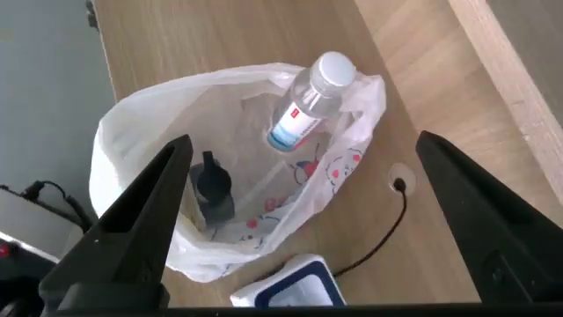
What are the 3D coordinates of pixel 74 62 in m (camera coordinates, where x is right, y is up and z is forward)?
(-0.632, 0.284, 0.872)

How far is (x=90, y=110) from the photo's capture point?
0.848 meters

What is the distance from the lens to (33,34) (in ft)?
2.827

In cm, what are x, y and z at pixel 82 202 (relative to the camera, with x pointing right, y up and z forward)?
(-54.4, -13.1, 77.9)

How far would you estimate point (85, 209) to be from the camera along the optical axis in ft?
2.555

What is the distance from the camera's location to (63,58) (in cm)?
86.6

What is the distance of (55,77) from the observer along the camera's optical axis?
2.779 feet

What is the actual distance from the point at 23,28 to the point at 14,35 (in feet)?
0.108

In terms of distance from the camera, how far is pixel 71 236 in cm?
72.5

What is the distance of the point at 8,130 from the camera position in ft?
2.545

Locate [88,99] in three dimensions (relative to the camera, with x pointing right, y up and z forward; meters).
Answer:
(-0.577, 0.169, 0.855)

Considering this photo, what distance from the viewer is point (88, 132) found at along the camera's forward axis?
0.833 meters

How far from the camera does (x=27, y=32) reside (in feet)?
2.816
